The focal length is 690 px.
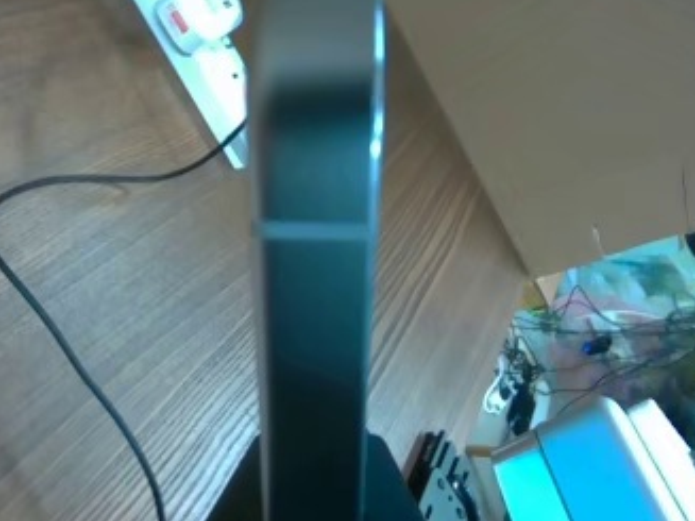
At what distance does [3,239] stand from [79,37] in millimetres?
170

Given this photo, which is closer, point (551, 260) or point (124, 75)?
point (124, 75)

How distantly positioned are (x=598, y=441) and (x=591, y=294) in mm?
2547

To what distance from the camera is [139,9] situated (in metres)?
0.536

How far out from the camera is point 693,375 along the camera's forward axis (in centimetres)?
221.9

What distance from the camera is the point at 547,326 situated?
265.9 cm

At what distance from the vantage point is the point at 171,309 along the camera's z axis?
1.588ft

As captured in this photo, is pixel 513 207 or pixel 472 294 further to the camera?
pixel 513 207

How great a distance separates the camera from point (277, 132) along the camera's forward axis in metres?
0.051

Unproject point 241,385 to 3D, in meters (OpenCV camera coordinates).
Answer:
(-0.080, 0.093, 0.516)

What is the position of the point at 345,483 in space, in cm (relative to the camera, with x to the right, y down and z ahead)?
(0.0, 2.1, 6.5)

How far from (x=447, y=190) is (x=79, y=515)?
0.598 metres

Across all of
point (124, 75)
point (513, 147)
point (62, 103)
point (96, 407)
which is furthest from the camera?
point (513, 147)

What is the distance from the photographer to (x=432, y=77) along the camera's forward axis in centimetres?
91.1

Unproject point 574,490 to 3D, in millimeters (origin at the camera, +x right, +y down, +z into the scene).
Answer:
(36, 36, 112)

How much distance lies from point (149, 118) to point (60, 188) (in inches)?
4.08

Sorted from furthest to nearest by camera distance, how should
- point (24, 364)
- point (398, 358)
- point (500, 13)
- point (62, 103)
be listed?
point (500, 13), point (398, 358), point (62, 103), point (24, 364)

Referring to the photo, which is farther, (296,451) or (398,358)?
(398,358)

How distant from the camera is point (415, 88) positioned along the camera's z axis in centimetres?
87.9

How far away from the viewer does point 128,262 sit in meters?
0.466

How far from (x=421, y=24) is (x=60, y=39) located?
53.0 centimetres

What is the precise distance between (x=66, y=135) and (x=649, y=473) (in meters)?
0.434

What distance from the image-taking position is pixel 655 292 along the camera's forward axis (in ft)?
7.958
